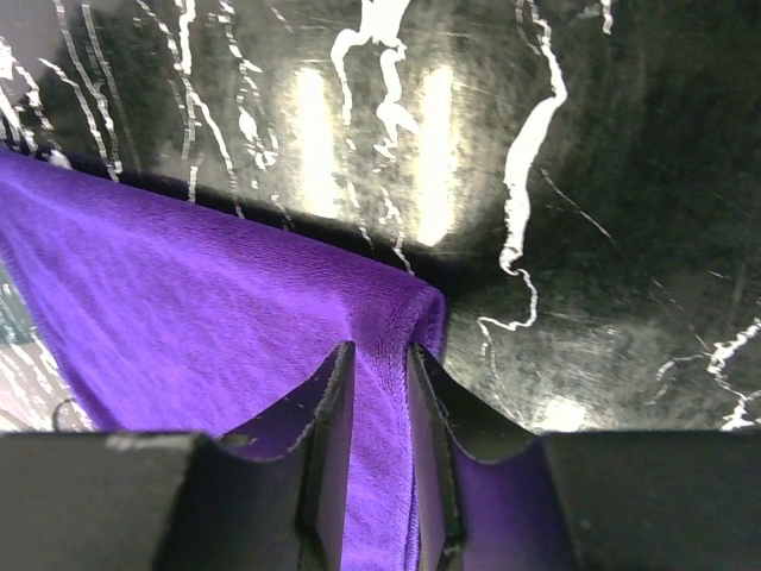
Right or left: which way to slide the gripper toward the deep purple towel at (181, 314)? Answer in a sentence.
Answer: That's left.
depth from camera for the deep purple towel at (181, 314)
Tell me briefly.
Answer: Looks like 23.0 cm.
